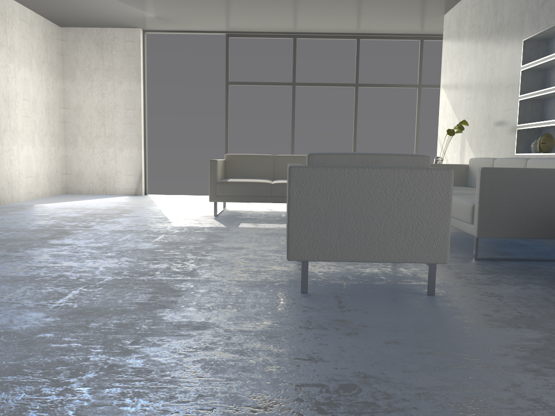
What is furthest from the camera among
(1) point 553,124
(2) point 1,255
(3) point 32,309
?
(1) point 553,124

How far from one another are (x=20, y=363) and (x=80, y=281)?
0.97 m

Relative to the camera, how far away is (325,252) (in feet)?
7.26

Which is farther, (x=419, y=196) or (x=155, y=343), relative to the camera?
(x=419, y=196)

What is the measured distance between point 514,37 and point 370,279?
307 cm

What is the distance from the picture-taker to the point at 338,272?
8.79ft

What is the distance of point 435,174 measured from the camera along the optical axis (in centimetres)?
217

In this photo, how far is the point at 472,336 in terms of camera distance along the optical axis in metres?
1.74

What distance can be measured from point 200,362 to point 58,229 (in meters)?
3.00

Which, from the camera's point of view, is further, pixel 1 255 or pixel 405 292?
pixel 1 255

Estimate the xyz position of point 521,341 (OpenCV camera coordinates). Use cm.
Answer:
(86, 47, 170)

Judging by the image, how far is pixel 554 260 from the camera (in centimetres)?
305

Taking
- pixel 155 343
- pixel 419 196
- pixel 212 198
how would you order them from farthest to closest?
pixel 212 198 → pixel 419 196 → pixel 155 343

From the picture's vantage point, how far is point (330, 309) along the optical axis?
6.64 ft

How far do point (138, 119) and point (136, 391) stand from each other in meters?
6.51

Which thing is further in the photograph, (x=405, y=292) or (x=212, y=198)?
(x=212, y=198)

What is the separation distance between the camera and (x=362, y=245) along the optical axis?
221cm

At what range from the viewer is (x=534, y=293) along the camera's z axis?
2318 millimetres

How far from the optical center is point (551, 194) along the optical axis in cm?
295

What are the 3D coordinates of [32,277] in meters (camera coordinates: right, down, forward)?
(-1.25, 0.35, 2.46)

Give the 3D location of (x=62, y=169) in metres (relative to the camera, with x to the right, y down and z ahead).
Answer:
(-3.27, -0.59, 7.30)

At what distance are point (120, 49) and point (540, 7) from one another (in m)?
5.62

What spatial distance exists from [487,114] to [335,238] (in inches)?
134
